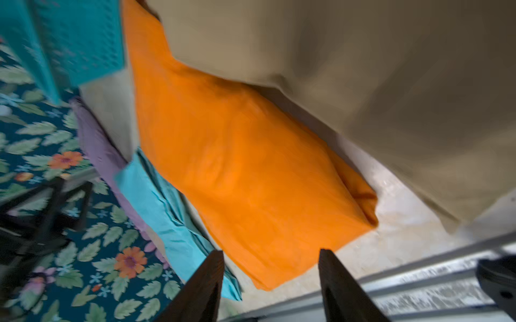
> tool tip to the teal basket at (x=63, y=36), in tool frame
left by 0.249 meters; up by 0.115 meters; forward by 0.201 meters
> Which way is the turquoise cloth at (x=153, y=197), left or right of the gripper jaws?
left
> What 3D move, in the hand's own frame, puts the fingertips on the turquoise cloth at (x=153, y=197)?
left by 0.209 meters; down by 0.128 meters; forward by 0.215 meters
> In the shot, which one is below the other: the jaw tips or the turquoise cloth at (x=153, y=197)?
the jaw tips
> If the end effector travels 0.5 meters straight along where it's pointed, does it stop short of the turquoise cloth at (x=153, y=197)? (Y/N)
N
